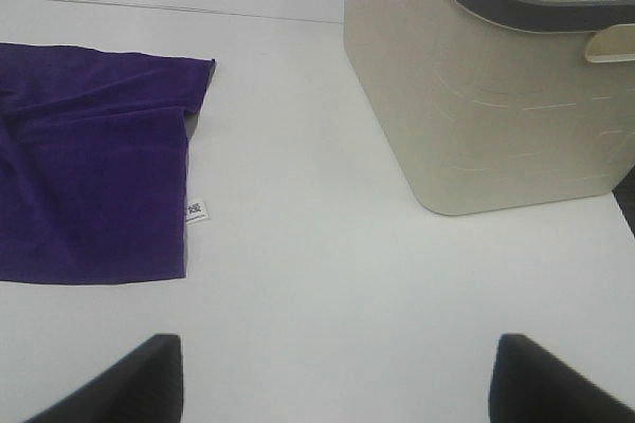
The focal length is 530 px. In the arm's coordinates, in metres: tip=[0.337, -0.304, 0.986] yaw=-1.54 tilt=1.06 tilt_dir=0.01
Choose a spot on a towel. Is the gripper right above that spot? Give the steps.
Towel: at (89, 159)
Going straight down, the gripper lands: below the image
Gap right in the image ≈ -0.208 m
Gap up in the image ≈ 0.306 m
Image right, in the arm's axes = (cos(yaw), sin(yaw)) = (cos(-1.54), sin(-1.54)) = (0.031, -1.000)
Image up, in the arm's axes = (-sin(yaw), cos(yaw)) = (1.000, 0.031)
Move = gap right × image right + gap up × image up = -0.208 × (0.031, -1.000) + 0.306 × (1.000, 0.031) = (0.300, 0.217) m
Goal = tip + move = (0.337, -0.304) + (0.300, 0.217) = (0.637, -0.087) m
Distance to move = √(0.300² + 0.217²) = 0.370 m
Lined up (within 0.02 m)? 0.370 ≥ 0.02, so no
